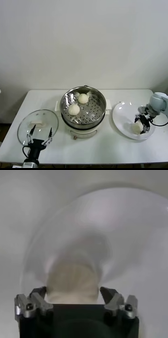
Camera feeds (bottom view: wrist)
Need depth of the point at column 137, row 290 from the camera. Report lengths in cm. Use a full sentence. The z-distance from the camera to the point at column 137, row 290 is 25.7 centimeters.
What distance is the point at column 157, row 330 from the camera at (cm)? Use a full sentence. Looking through the camera, the point at column 157, row 330 is about 25.9 centimeters away.
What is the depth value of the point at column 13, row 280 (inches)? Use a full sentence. The point at column 13, row 280 sits 9.2 inches from the camera.
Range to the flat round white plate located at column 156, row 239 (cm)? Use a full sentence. The flat round white plate located at column 156, row 239 is at a depth of 26.2 centimeters.
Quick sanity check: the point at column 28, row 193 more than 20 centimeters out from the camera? Yes.
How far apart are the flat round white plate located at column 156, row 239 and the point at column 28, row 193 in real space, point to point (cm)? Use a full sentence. Measured in 3D, the distance from the flat round white plate located at column 156, row 239 to the point at column 28, row 193 is 23.0 centimeters.
